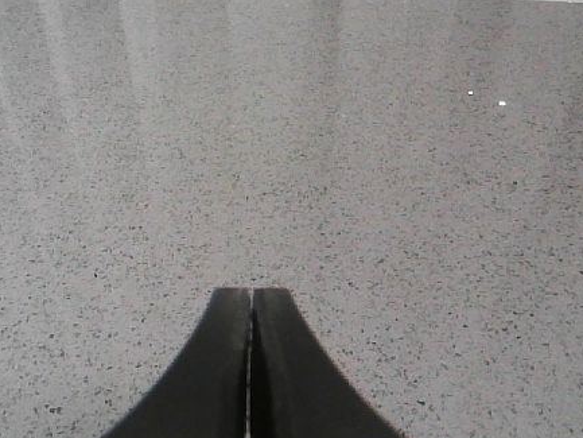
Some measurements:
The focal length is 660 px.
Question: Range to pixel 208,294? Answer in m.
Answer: The depth of pixel 208,294 is 0.402 metres.

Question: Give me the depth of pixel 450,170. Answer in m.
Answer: The distance from the camera to pixel 450,170 is 0.493 metres.

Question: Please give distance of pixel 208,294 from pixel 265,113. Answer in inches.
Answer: The direct distance between pixel 208,294 and pixel 265,113 works out to 7.9 inches.

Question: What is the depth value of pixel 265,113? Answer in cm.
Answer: Relative to the camera, pixel 265,113 sits at a depth of 54.9 centimetres.

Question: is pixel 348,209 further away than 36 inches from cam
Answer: No

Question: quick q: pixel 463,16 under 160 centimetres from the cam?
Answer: Yes

